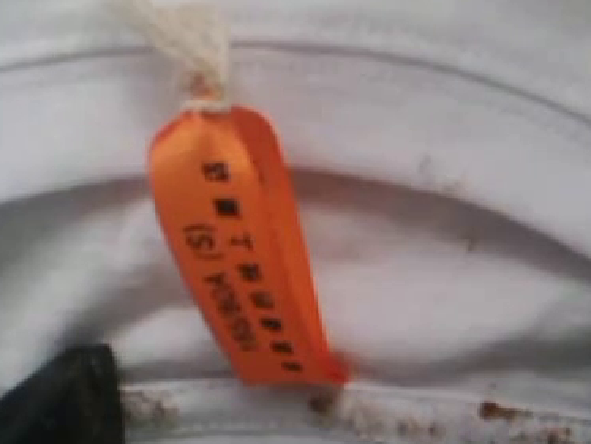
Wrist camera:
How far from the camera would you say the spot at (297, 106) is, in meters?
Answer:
about 0.108 m
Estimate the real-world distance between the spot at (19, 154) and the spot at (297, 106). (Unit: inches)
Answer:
about 1.5 in
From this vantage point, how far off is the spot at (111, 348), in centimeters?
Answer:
about 12.1 cm
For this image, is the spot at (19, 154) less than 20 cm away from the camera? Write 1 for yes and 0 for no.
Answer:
1
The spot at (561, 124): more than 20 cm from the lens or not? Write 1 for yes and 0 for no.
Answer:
0
